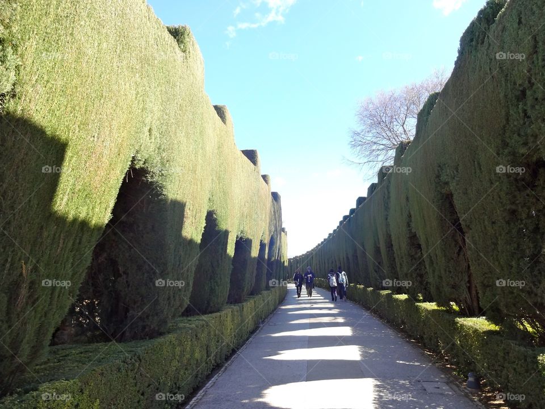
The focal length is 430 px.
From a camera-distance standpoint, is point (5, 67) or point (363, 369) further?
point (363, 369)

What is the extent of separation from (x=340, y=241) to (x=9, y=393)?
30303 mm

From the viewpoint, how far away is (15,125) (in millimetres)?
2881

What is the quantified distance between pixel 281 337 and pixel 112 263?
23.0 ft

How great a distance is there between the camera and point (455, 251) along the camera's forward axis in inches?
332

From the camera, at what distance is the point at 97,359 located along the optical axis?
4.27 meters

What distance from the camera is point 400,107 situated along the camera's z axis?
2928 cm

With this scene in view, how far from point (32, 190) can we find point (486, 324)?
21.2ft

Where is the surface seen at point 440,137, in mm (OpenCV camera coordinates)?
(3080, -1221, 7871)

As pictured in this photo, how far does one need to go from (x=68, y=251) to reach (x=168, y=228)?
7.89ft

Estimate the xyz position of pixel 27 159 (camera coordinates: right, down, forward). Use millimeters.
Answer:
(-1728, -314, 3035)

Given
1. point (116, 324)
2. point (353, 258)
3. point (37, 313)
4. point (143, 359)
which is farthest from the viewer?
point (353, 258)

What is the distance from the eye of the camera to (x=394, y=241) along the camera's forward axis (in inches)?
541

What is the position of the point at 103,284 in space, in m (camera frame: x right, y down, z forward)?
(-2.28, 1.07, 5.78)

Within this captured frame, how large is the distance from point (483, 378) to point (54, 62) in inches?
261

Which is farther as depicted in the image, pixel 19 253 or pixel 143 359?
pixel 143 359

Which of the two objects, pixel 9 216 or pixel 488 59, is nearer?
pixel 9 216

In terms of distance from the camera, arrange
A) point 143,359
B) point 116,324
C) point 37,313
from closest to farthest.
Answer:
point 37,313 < point 143,359 < point 116,324

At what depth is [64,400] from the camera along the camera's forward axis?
10.3 feet

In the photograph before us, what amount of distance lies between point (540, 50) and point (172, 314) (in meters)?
5.60

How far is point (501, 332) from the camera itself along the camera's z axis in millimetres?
5863

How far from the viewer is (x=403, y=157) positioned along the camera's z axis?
498 inches

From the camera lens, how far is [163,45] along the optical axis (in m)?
6.11
